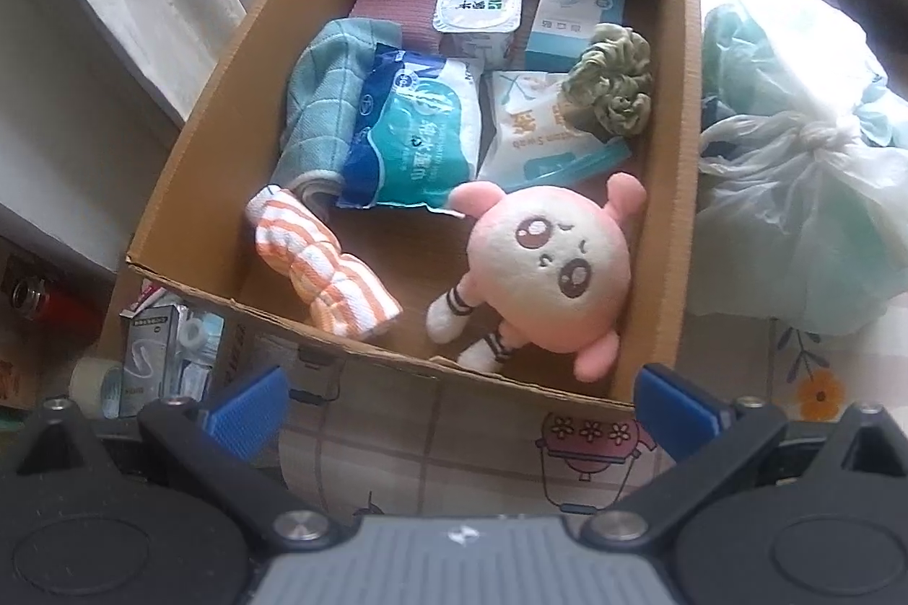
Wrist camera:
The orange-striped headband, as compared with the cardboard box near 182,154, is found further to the right in the image.
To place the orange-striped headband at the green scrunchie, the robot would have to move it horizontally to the right in the image.
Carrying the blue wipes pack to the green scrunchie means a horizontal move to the right in the frame.
